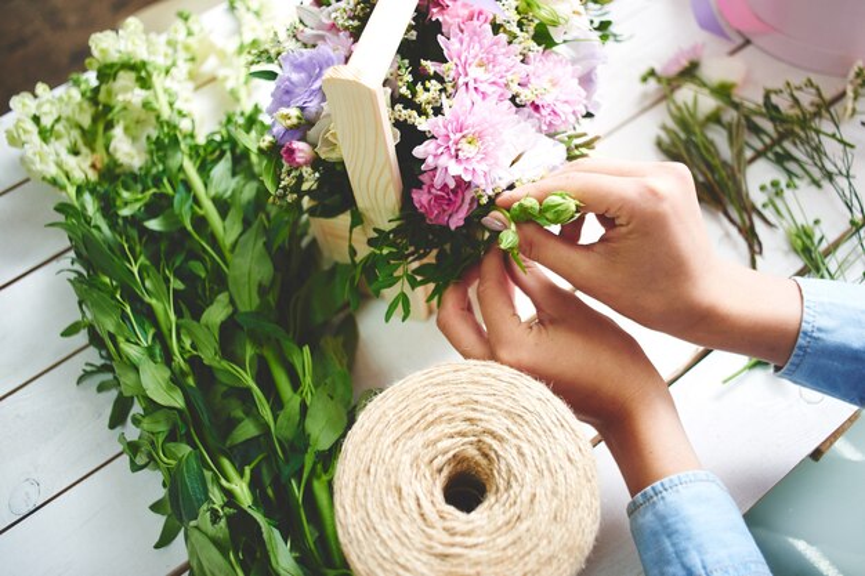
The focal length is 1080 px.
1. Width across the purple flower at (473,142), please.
Around 6.5 cm
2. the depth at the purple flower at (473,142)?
Around 64.6 cm
